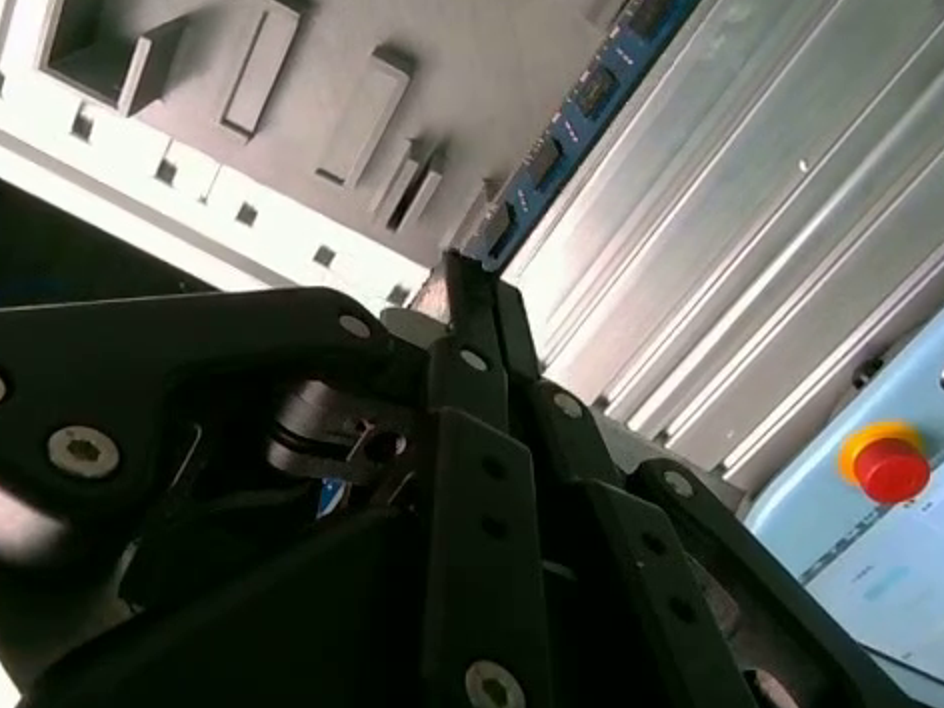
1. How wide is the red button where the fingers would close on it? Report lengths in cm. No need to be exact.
It's about 3 cm across.
